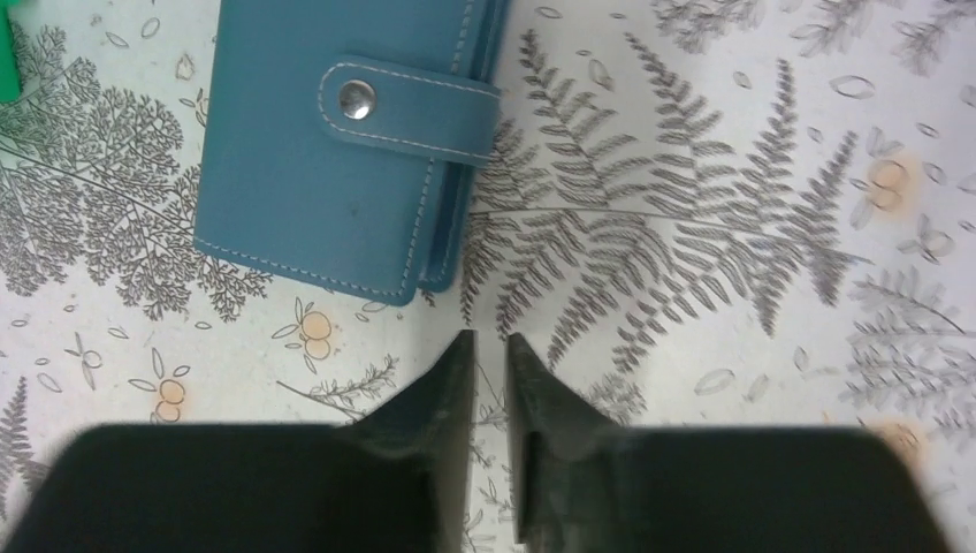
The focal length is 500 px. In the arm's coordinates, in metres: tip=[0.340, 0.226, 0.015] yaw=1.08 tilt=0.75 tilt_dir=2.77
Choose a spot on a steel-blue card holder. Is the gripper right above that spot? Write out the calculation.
Steel-blue card holder: pixel (336, 187)
Going straight down, the gripper lands at: (493, 335)
Offset right in the picture ≈ -0.041 m
Offset up in the picture ≈ 0.046 m
Picture right, in the arm's axes = (cos(yaw), sin(yaw)) = (cos(1.08), sin(1.08)) = (0.471, 0.882)
Picture up, in the arm's axes = (-sin(yaw), cos(yaw)) = (-0.882, 0.471)
Move = offset right × picture right + offset up × picture up = -0.041 × (0.471, 0.882) + 0.046 × (-0.882, 0.471) = (-0.060, -0.014) m
Goal = tip + move = (0.340, 0.226) + (-0.060, -0.014) = (0.280, 0.212) m
Distance to move = √((-0.060)² + (-0.014)²) = 0.062 m
Lined up (within 0.02 m)? 0.062 ≥ 0.02, so no
